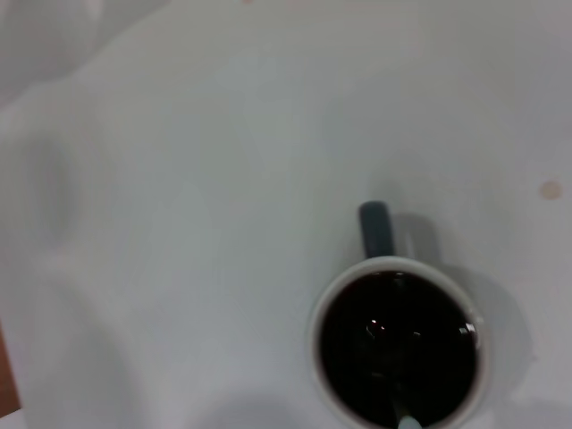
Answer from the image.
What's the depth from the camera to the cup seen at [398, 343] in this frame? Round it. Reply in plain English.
Along the camera's viewing axis, the cup seen at [398, 343] is 26 centimeters out.
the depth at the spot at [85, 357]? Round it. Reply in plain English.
The estimated depth of the spot at [85, 357] from the camera is 36 centimeters.
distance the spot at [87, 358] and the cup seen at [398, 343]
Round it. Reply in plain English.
The actual distance between the spot at [87, 358] and the cup seen at [398, 343] is close to 22 centimeters.
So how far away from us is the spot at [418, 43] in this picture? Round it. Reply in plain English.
From the look of it, the spot at [418, 43] is 37 centimeters from the camera.
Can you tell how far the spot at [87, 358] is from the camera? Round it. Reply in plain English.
The spot at [87, 358] sits 36 centimeters from the camera.
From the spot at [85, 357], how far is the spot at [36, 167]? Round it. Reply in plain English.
The distance of the spot at [85, 357] from the spot at [36, 167] is about 15 centimeters.
